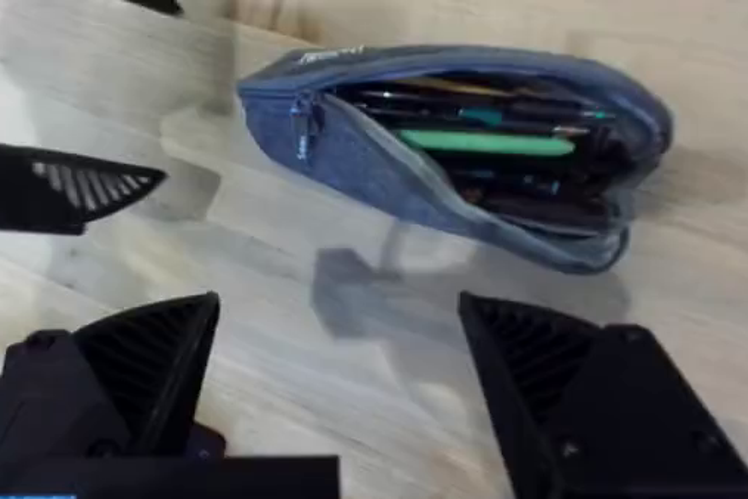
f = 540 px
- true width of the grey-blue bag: 92mm
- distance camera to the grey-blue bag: 290mm
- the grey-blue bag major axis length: 209mm
